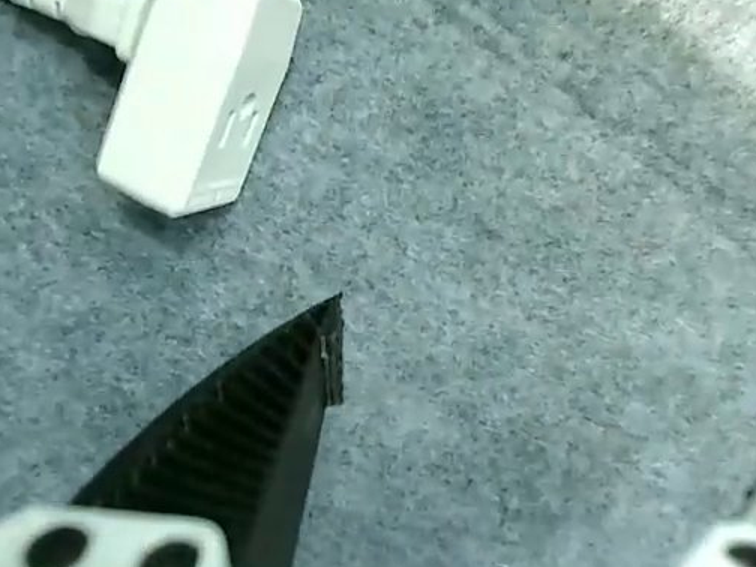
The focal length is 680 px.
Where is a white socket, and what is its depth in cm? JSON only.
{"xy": [201, 59], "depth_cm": 12.3}
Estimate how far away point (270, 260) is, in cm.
16.0
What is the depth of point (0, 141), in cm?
15.6
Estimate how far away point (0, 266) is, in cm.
16.3
